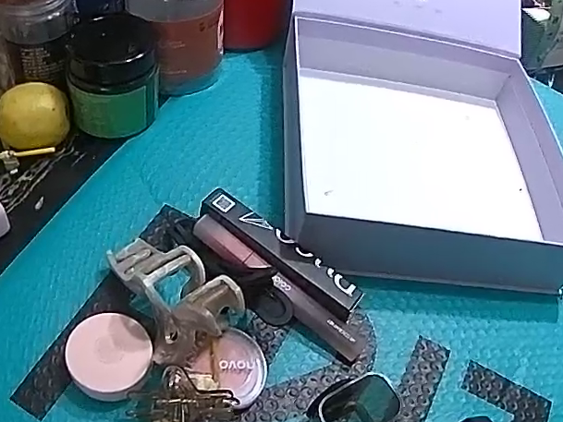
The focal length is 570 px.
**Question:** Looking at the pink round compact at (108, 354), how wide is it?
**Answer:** 5.1cm.

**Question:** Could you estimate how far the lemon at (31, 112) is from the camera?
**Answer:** 39.6cm.

